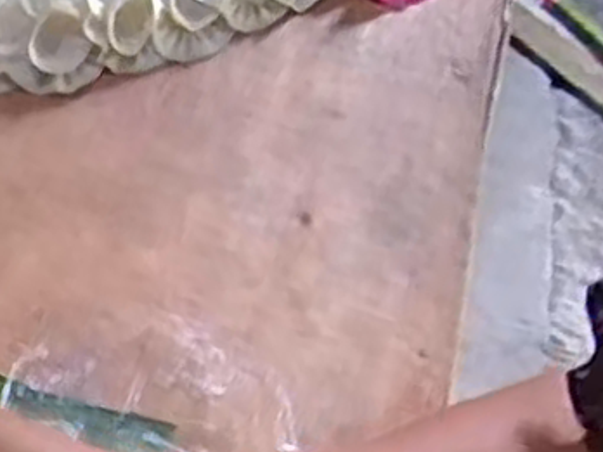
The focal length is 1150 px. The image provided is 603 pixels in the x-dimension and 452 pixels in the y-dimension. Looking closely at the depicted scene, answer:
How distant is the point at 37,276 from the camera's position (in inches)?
25.25

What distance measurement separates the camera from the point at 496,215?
1845 mm

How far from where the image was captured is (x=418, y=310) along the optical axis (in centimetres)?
64.1

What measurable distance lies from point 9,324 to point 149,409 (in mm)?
97

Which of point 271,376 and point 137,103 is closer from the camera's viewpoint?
point 271,376

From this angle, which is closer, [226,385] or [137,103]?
[226,385]

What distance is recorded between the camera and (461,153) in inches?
27.77

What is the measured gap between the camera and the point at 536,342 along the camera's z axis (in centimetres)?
175.1

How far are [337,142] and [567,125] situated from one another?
1.296 meters

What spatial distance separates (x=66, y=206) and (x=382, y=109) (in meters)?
0.204

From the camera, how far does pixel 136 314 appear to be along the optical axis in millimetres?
632

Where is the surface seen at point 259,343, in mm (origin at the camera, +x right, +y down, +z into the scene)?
(-23, 63, 623)

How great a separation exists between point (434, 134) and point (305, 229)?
0.105 meters

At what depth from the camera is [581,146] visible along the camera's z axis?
1.926 meters

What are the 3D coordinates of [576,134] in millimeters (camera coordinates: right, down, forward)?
(443, -150, 1936)

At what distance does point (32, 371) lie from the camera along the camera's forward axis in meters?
0.599

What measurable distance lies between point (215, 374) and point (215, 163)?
0.156 meters

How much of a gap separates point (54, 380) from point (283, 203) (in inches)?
6.94

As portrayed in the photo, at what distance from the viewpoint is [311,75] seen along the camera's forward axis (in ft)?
2.428

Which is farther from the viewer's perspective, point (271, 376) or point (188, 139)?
point (188, 139)

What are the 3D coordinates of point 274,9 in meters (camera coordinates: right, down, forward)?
(-0.018, -0.144, 0.768)
